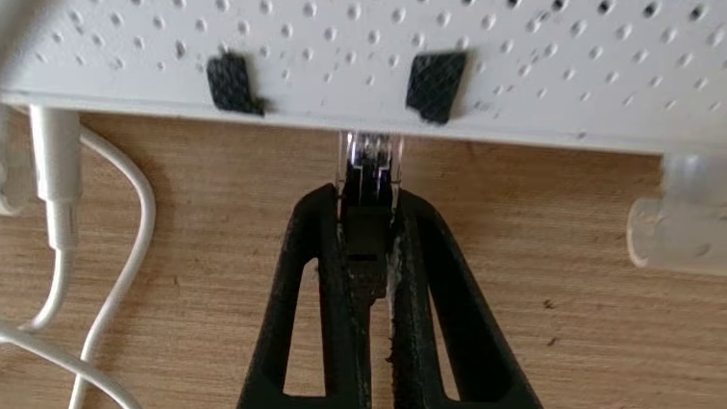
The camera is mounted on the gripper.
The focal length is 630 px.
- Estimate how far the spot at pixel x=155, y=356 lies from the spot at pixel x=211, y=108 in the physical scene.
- 8.3 cm
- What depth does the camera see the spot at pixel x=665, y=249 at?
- 12.6 cm
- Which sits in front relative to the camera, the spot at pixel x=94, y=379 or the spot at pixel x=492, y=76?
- The spot at pixel x=492, y=76
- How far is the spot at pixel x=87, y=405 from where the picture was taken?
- 17.0 cm
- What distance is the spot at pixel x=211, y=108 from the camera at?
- 10.3 cm
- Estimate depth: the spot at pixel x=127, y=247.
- 14.9 cm
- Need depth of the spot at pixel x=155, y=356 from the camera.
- 15.8 cm
